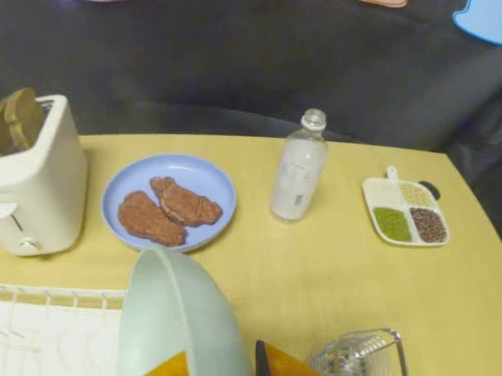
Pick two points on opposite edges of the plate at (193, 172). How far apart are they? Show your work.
Actual span ≈ 20.0 cm
Edge pixels: (101, 203), (235, 203)
Apparent span = 235 - 101 = 134 px
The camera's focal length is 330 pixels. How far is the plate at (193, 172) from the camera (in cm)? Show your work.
Depth = focal length × actual span / apparent span = 330 × 20.0 / 134 = 49.3 cm
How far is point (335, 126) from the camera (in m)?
0.72
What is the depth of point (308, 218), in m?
0.49
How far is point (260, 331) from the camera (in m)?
0.37
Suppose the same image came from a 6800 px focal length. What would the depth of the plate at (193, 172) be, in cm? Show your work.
Depth = focal length × actual span / apparent span = 6800 × 20.0 / 134 = 1014.9 cm
